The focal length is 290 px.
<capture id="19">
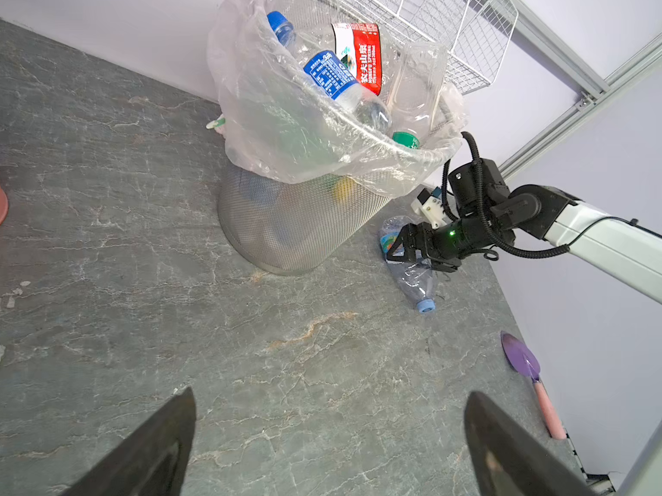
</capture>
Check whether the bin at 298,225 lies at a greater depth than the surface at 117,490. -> yes
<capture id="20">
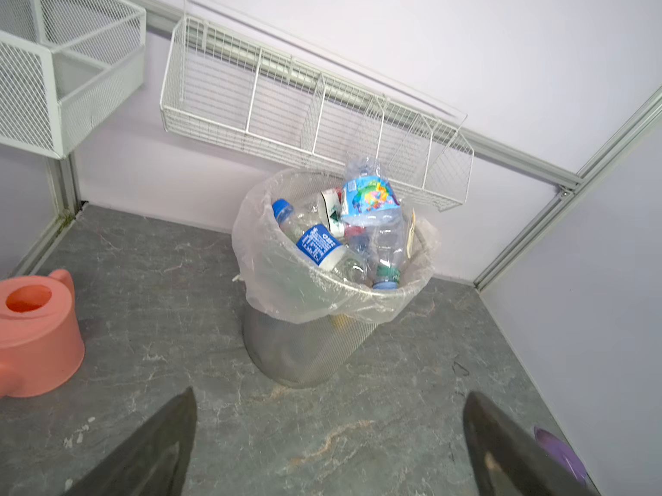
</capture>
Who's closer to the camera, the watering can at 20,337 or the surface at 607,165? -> The watering can at 20,337 is closer to the camera.
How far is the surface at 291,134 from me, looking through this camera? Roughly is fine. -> Estimated at 61cm.
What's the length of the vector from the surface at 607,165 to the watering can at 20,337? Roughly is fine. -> I'd say 116cm.
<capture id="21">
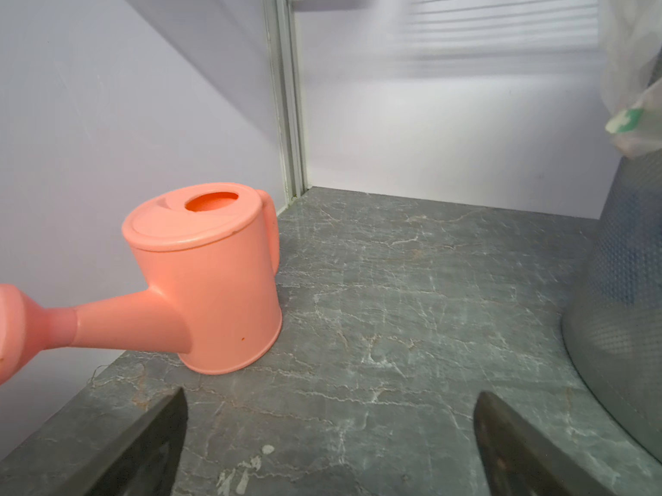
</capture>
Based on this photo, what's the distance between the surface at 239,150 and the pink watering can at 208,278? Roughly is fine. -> 30cm
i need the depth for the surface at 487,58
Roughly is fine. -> 40cm, roughly.
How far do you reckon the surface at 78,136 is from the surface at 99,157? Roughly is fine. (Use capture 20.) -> Around 34cm, point to point.
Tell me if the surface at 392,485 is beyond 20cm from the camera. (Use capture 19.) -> yes
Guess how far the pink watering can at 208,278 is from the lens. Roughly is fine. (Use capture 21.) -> Estimated at 19cm.
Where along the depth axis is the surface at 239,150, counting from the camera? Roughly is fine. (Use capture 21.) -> Maybe 44cm.
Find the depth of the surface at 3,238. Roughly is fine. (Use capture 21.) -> 21cm or so.
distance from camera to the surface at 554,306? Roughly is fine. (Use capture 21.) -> Its depth is about 28cm.
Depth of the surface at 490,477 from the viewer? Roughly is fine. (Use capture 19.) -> Depth: 8cm.
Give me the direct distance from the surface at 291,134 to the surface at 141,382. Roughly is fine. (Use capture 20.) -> Close to 50cm.
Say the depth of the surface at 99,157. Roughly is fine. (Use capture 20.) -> Close to 58cm.
